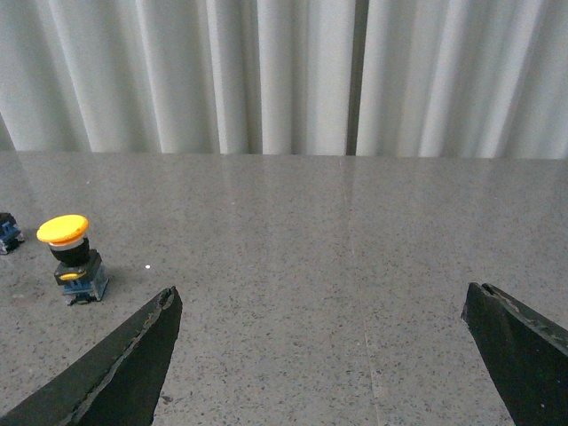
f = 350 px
Question: What's the distance from my viewpoint to the surface at (320,368) in centimeters? Tell me briefly.
Answer: Its depth is about 26.5 cm.

Question: What's the length of the vector from the surface at (485,249) to the surface at (332,265) in centimeters? Tell me briefly.
Answer: 17.8 cm

Question: Is the surface at (509,319) or the surface at (246,19) the nearer one? Tell me briefly.
Answer: The surface at (509,319) sits closer.

Question: Quick one: how much further out is the surface at (332,265) than the surface at (494,343) in centimeters? Tell me briefly.
Answer: The surface at (332,265) sits 28.4 cm further back.

